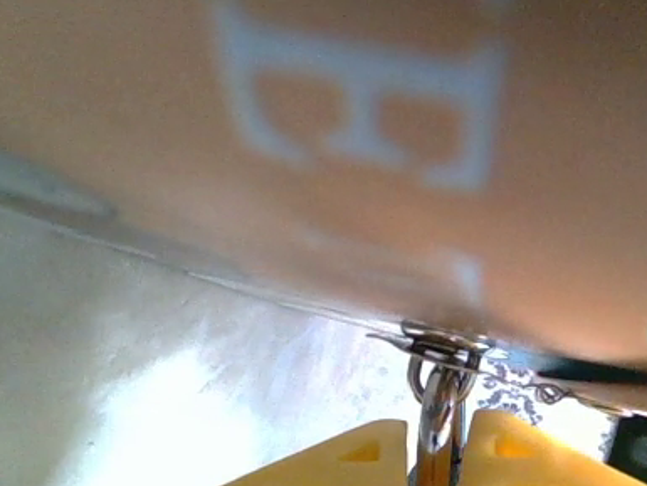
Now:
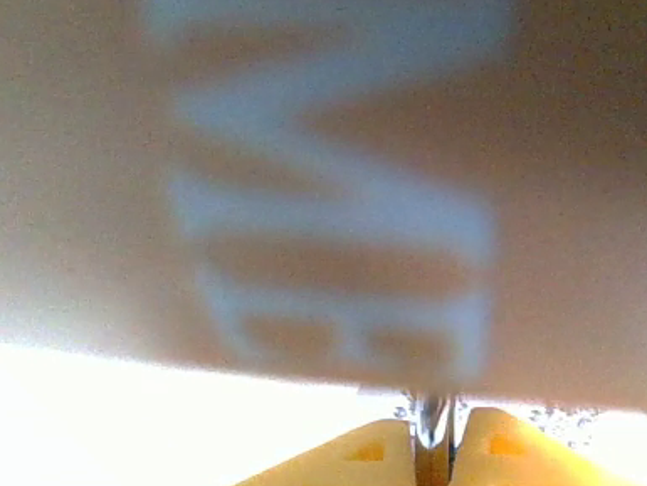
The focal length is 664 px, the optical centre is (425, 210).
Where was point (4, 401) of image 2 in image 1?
out of view
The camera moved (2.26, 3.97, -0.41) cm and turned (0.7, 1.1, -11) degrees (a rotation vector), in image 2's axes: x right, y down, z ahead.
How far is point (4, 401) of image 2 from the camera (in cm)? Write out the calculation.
In image 1: out of view, so can't triangulate
Depth by eye ≈ 14.2 cm
